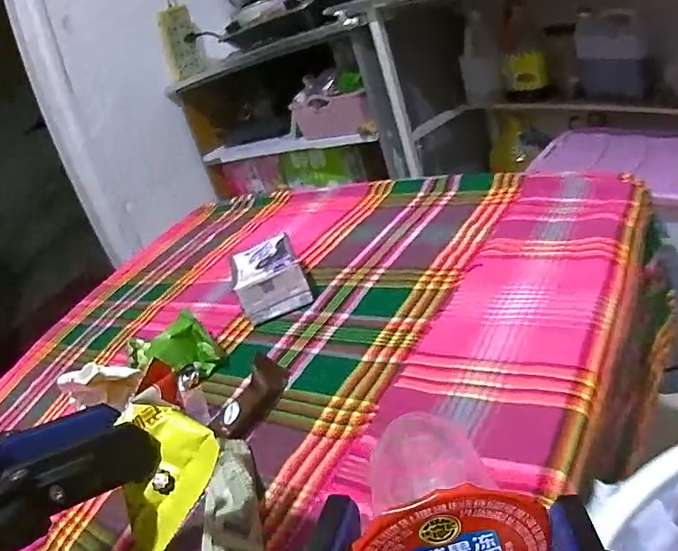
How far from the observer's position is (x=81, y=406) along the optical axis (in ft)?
1.28

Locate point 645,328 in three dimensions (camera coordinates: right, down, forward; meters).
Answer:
(0.236, 0.035, 0.370)

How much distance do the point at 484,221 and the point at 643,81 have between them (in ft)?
2.93

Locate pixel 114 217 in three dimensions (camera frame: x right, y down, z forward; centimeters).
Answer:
(-66.4, -19.0, 148.9)

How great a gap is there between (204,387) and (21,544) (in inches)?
9.52

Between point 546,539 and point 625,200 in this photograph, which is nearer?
point 546,539

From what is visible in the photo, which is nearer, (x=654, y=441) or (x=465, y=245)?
(x=465, y=245)

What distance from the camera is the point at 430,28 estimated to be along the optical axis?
121.9 centimetres

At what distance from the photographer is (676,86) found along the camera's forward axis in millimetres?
957

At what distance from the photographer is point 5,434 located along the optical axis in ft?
0.59

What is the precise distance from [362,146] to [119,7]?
2.813 feet

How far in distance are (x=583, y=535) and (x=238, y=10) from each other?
5.864 feet

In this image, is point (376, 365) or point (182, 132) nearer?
point (376, 365)

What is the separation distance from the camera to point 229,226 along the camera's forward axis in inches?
25.55

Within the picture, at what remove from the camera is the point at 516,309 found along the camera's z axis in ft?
1.03

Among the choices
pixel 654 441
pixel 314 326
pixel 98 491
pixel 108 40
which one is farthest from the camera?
pixel 108 40

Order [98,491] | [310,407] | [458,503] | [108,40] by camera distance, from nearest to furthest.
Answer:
[458,503], [98,491], [310,407], [108,40]

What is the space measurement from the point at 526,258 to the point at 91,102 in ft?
4.62

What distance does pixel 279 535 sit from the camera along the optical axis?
22.7 centimetres

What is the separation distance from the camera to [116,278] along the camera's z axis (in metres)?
0.65

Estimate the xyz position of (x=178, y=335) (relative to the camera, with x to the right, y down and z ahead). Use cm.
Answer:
(-11.4, 3.8, 36.8)

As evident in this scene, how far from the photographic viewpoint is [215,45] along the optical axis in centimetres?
158.0

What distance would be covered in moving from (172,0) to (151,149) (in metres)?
0.47
